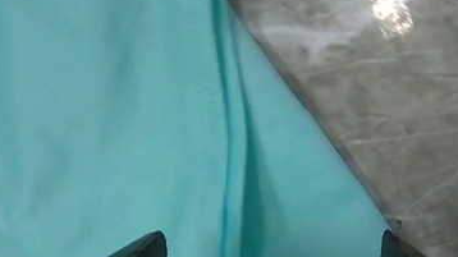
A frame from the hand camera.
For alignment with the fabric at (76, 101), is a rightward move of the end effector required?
no
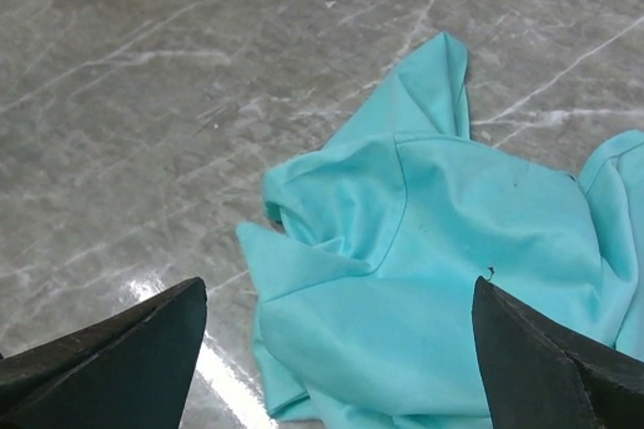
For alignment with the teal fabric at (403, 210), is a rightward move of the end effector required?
yes
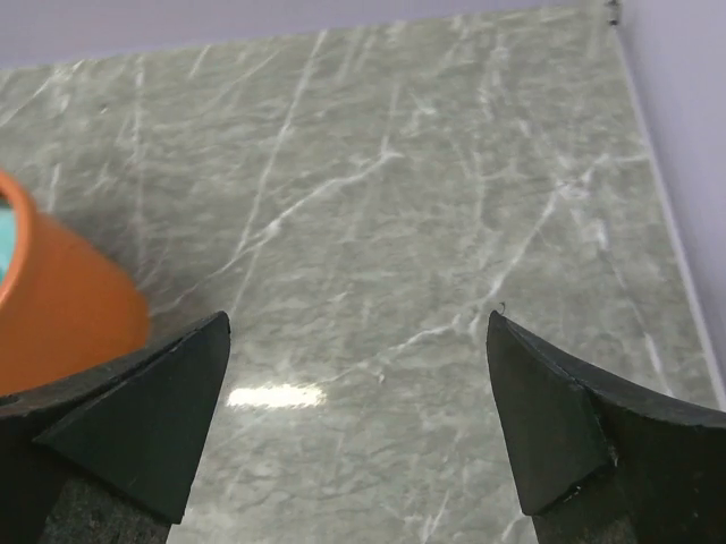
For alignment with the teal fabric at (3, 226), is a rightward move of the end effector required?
no
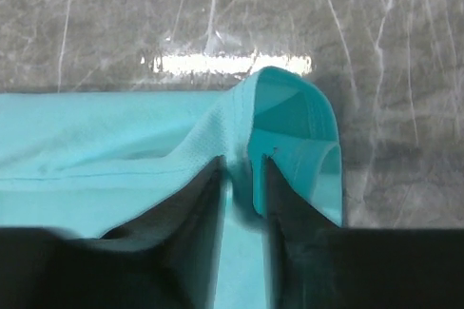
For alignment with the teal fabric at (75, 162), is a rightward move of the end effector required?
no
